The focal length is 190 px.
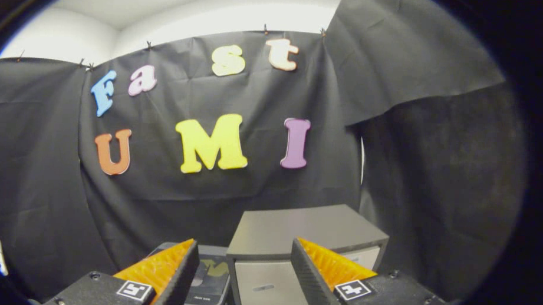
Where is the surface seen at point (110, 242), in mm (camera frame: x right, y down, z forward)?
(-1039, 663, 752)

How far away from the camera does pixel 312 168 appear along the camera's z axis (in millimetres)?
931

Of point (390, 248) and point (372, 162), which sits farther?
point (372, 162)

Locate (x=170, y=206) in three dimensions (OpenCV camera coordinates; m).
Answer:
(-0.512, 0.316, 0.835)

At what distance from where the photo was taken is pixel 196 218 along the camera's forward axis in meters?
0.848

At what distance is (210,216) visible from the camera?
857mm

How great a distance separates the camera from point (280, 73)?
0.892 metres

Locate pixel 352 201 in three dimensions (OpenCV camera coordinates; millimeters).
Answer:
(432, 277, 896)

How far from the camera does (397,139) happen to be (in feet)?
2.252

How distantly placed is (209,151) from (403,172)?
880mm

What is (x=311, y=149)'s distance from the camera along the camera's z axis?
93.3 centimetres

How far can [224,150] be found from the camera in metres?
0.865

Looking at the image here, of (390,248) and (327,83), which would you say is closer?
(390,248)

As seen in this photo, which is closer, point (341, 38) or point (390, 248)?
point (390, 248)

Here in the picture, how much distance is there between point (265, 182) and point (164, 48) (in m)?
1.071

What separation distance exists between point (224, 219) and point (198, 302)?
0.505 m

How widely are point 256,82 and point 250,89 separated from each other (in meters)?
0.054

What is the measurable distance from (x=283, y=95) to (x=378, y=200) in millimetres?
757

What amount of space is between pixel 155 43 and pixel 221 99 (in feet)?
2.197

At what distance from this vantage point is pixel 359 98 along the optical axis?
32.95 inches

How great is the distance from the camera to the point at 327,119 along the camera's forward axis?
943 millimetres
